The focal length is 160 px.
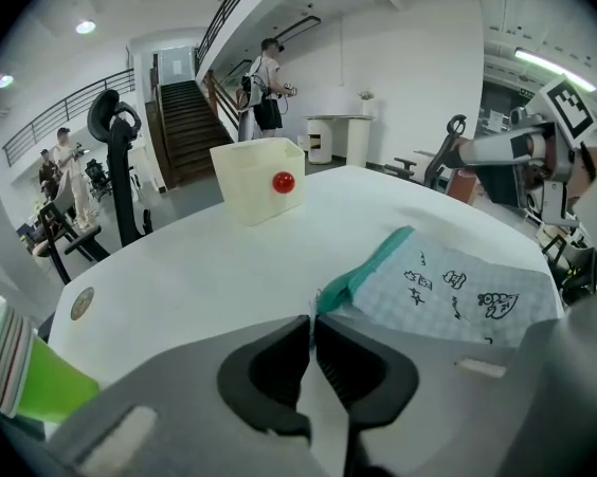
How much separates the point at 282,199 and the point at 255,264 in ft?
0.386

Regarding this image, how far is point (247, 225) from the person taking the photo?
0.770ft

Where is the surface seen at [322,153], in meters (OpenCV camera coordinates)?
(0.382, -1.405, 2.428)

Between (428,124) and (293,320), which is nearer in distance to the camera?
(293,320)

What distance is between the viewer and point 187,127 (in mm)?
2464

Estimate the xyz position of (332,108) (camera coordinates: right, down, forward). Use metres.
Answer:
(0.555, -2.218, 2.214)

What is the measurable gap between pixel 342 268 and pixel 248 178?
16.0cm

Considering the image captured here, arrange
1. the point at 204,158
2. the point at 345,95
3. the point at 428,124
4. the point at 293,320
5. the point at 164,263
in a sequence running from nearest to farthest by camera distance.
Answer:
the point at 293,320
the point at 164,263
the point at 428,124
the point at 345,95
the point at 204,158

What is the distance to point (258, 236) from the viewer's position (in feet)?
0.698

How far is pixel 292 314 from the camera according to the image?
0.410 feet

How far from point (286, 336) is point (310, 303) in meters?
0.060

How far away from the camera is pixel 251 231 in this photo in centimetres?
22.3

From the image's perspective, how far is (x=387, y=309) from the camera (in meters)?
0.112

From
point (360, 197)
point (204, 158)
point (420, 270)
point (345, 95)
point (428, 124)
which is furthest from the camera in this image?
point (204, 158)

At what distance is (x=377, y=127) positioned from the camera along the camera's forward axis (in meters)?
1.854

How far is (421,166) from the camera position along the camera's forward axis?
148.0 centimetres

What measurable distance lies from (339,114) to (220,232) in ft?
9.657

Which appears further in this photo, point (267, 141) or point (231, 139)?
point (231, 139)

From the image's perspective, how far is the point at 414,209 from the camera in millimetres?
256

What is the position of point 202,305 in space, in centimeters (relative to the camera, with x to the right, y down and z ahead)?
(-9.1, 6.3, 13.3)

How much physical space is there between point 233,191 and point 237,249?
83 mm

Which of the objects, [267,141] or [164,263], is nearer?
[164,263]

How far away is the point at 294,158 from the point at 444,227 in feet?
0.891
